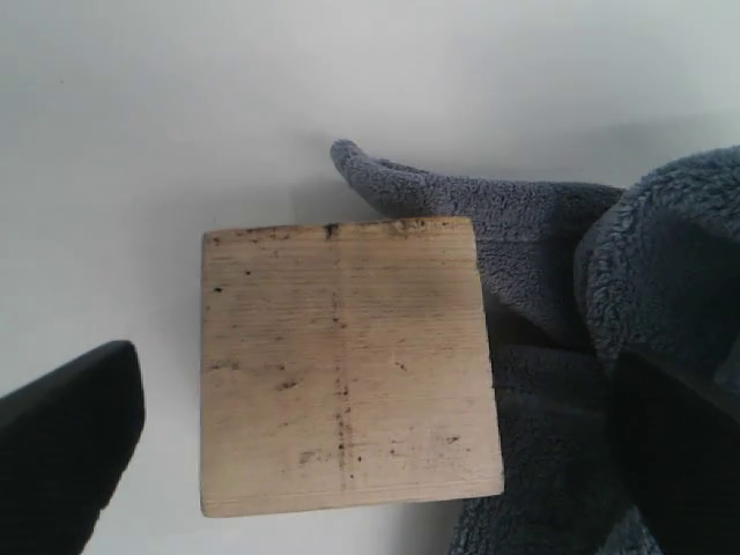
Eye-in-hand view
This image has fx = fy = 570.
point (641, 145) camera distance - 260 mm.
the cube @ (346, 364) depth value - 155 mm.
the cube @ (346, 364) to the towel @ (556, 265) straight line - 92 mm.
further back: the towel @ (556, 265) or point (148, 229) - Point (148, 229).
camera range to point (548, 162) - 256 mm.
